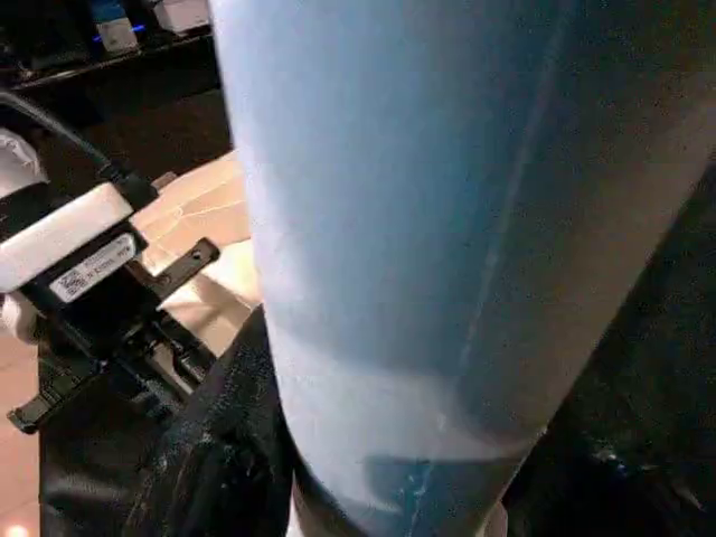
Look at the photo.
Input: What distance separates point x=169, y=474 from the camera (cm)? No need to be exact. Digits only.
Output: 6
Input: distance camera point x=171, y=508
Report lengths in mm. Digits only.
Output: 60
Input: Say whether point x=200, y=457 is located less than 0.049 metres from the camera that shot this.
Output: No.
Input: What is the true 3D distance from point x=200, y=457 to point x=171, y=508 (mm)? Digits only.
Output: 8
